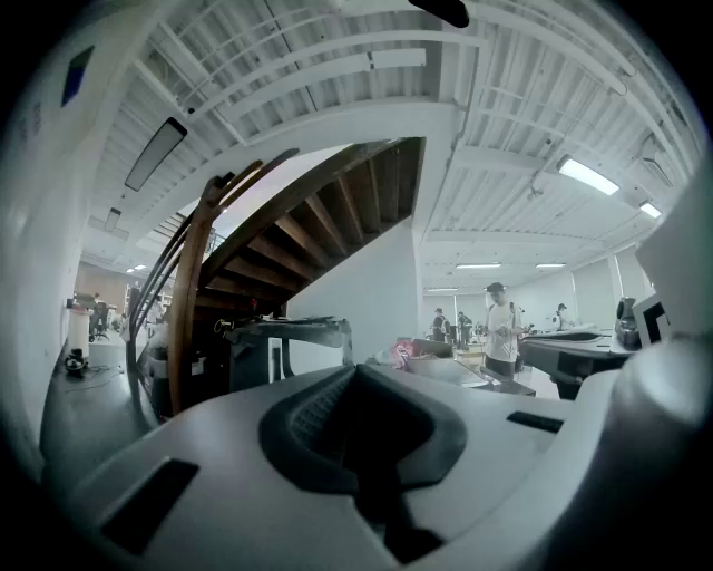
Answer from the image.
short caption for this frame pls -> Fisheye view of a busy open workspace
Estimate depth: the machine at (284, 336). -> 0.89 metres
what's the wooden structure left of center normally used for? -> Walking between floors
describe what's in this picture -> A fisheye view of a large white workspace with a dark wooden staircase, exposed ceiling beams, people in the background and pale equipment with black parts up close.
